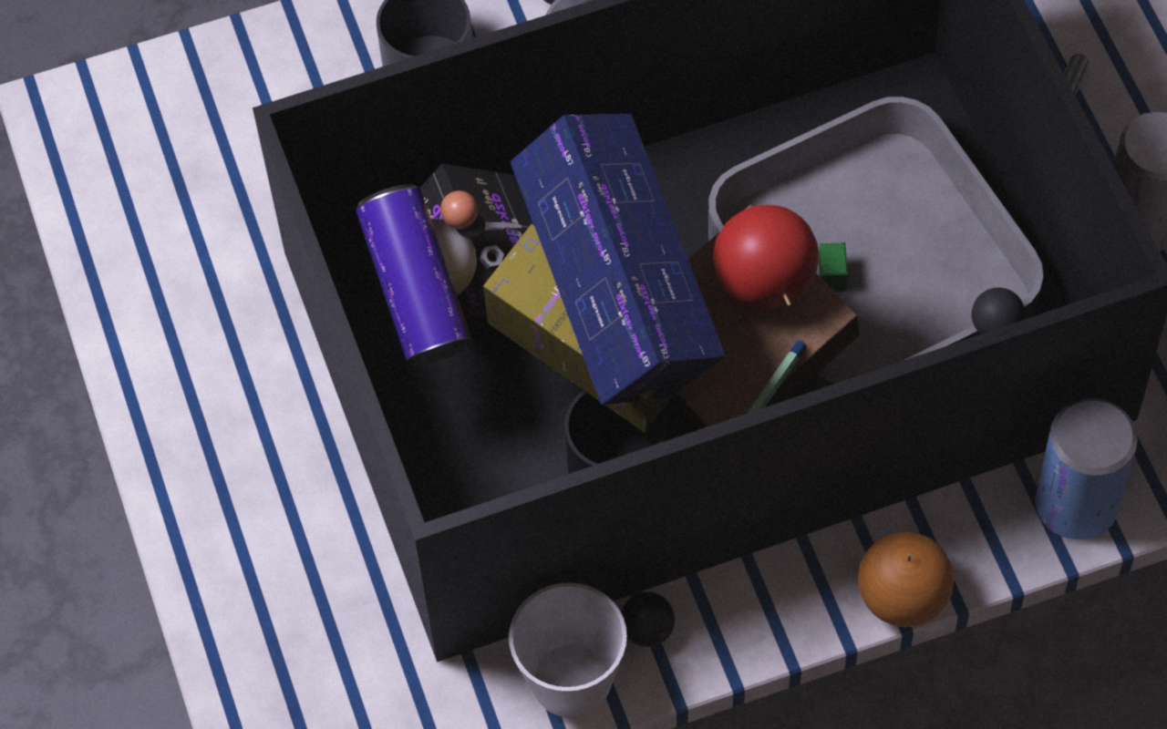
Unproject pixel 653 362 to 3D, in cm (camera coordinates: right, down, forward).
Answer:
(5.1, -0.2, 221.2)

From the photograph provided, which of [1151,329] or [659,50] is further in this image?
[659,50]

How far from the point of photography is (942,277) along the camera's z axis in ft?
8.26

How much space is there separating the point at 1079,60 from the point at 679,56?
1.200 ft

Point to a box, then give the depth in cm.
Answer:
(616, 258), 223.4 cm

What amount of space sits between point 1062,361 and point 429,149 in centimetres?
54.8

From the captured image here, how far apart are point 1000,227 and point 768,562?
0.35 m

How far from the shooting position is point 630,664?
2363 mm

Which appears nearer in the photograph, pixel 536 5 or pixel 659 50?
pixel 659 50

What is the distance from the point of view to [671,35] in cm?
246.4

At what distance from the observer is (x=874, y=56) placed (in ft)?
8.54

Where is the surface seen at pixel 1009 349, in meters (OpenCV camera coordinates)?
(0.318, -0.011, 2.259)

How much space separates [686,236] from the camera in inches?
100.31

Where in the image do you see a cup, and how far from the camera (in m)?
[568, 647], 2.368 m

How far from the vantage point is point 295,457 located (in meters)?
2.46

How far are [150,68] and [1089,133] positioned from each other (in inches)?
32.91

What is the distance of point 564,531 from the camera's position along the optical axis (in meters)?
2.25

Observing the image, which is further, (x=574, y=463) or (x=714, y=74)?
(x=714, y=74)

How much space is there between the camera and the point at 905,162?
257.4 centimetres
